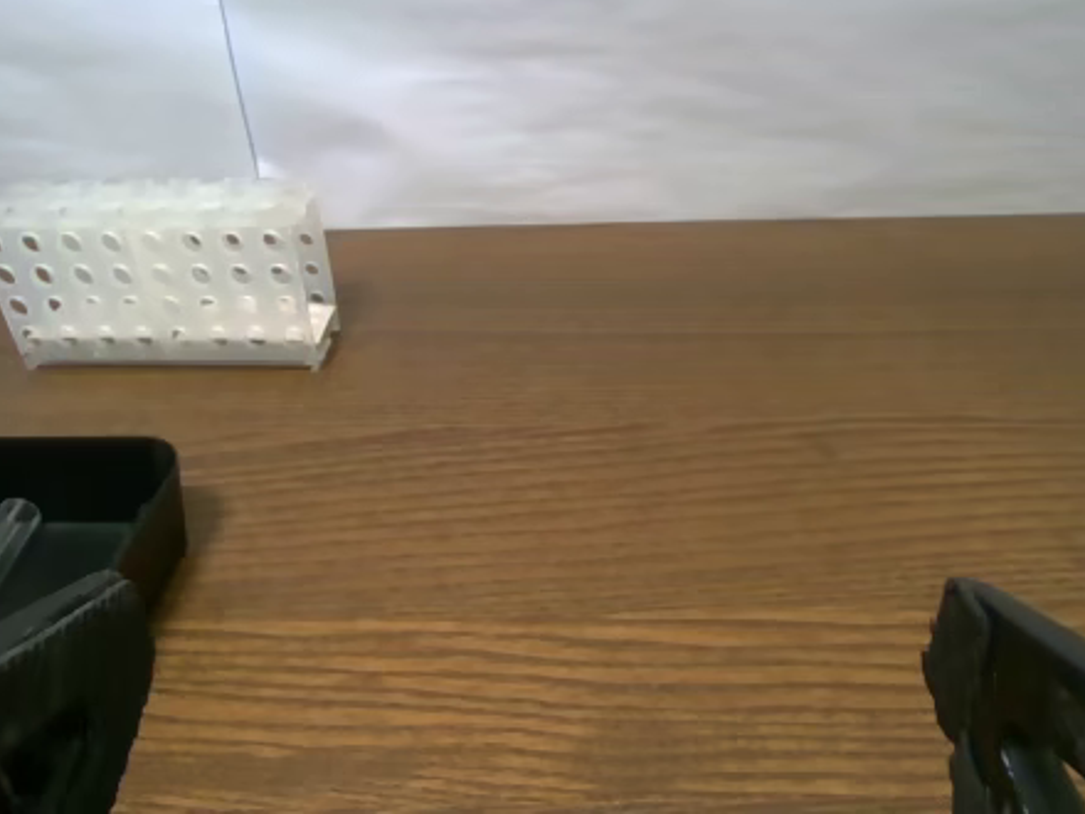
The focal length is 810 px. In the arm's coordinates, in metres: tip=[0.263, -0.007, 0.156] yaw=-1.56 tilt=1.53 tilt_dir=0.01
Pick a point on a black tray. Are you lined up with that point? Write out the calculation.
Black tray: at (99, 482)
Spot straight below the gripper: below the picture
Gap right in the picture ≈ -0.191 m
Gap up in the picture ≈ 0.195 m
Picture right, in the arm's axes = (cos(yaw), sin(yaw)) = (cos(-1.56), sin(-1.56)) = (0.011, -1.000)
Picture up, in the arm's axes = (-sin(yaw), cos(yaw)) = (1.000, 0.011)
Move = gap right · picture right + gap up · picture up = -0.191 · (0.011, -1.000) + 0.195 · (1.000, 0.011) = (0.193, 0.193) m
New position = tip + move = (0.263, -0.007) + (0.193, 0.193) = (0.456, 0.186) m
Distance to move = √(0.193² + 0.193²) = 0.273 m
Lined up (within 0.02 m)? 0.273 ≥ 0.02, so no
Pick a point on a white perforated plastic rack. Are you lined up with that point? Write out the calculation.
White perforated plastic rack: at (149, 272)
Spot straight below the gripper: below the picture
Gap right in the picture ≈ -0.221 m
Gap up in the picture ≈ 0.336 m
Picture right, in the arm's axes = (cos(yaw), sin(yaw)) = (cos(-1.56), sin(-1.56)) = (0.011, -1.000)
Picture up, in the arm's axes = (-sin(yaw), cos(yaw)) = (1.000, 0.011)
Move = gap right · picture right + gap up · picture up = -0.221 · (0.011, -1.000) + 0.336 · (1.000, 0.011) = (0.334, 0.225) m
New position = tip + move = (0.263, -0.007) + (0.334, 0.225) = (0.597, 0.218) m
Distance to move = √(0.334² + 0.225²) = 0.403 m
Lined up (within 0.02 m)? 0.403 ≥ 0.02, so no
